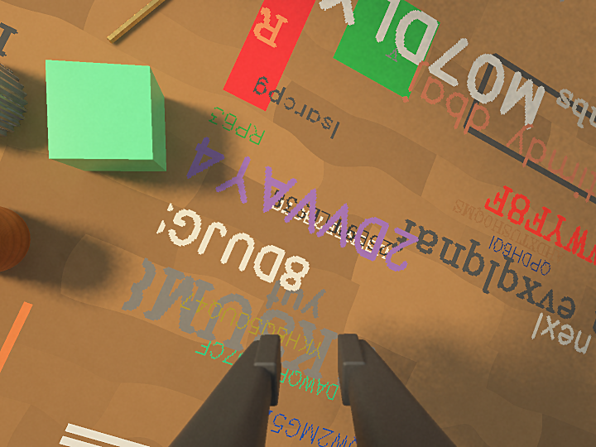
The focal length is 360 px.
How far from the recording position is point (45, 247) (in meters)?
0.15

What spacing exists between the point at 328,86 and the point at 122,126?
99 mm

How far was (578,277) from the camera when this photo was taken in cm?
21.3

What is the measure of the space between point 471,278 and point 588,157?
0.10m

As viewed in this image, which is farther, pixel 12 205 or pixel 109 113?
pixel 12 205

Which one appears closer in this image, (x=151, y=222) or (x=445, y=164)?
(x=151, y=222)

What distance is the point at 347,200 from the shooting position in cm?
18.3

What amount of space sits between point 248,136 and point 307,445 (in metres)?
0.15

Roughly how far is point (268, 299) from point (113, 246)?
0.243 feet

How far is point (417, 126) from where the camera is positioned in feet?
0.62

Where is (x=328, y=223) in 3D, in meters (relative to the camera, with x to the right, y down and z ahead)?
(0.015, 0.000, 0.181)

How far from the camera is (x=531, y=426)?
0.681 ft

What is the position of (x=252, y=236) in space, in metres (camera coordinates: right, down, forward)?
(-0.022, 0.006, 0.173)

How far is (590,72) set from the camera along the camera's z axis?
21.3cm

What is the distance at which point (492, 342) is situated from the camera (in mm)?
202

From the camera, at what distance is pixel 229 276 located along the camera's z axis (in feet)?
0.56

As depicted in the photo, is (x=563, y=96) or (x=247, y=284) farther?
(x=563, y=96)

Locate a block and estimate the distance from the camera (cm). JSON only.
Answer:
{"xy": [105, 117], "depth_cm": 12.8}
